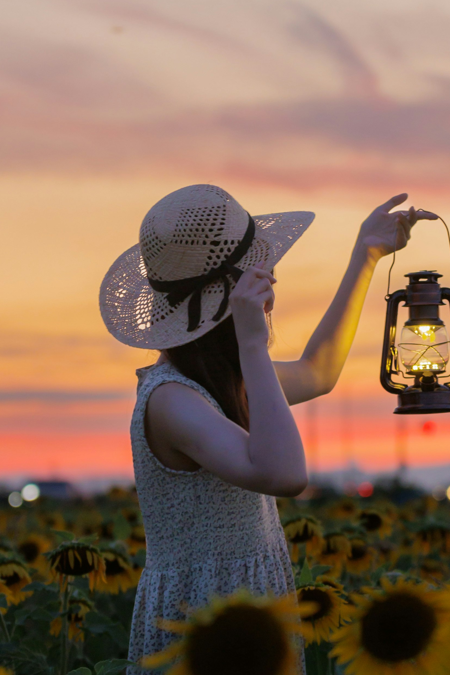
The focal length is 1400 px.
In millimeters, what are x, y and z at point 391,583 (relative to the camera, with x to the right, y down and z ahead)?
(309, 458, 2616)

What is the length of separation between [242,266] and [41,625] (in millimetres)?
2488

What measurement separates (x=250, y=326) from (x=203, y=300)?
61 centimetres

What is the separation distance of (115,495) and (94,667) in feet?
33.9

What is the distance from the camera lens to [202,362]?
398cm

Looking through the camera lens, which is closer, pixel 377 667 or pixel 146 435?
pixel 377 667

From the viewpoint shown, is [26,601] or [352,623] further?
[26,601]

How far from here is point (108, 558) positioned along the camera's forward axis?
18.3 feet

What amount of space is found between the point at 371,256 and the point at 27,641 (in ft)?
6.72

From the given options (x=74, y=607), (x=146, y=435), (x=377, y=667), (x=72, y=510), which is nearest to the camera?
(x=377, y=667)

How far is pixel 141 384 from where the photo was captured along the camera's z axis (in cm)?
397

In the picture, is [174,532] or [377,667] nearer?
[377,667]

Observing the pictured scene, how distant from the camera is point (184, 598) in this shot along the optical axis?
4.02 metres

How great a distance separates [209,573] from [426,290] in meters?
1.15

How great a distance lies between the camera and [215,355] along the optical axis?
157 inches

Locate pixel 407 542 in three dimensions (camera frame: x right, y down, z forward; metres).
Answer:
(0.99, 1.12, 7.67)

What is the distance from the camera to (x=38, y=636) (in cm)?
564

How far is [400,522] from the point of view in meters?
8.57

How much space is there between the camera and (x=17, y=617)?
5481 millimetres

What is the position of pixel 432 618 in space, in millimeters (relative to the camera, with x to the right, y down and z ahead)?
(324, 439, 2197)

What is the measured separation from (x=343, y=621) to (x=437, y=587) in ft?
3.86

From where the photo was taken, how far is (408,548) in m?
7.57

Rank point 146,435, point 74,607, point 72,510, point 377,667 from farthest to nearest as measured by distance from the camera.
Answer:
point 72,510, point 74,607, point 146,435, point 377,667
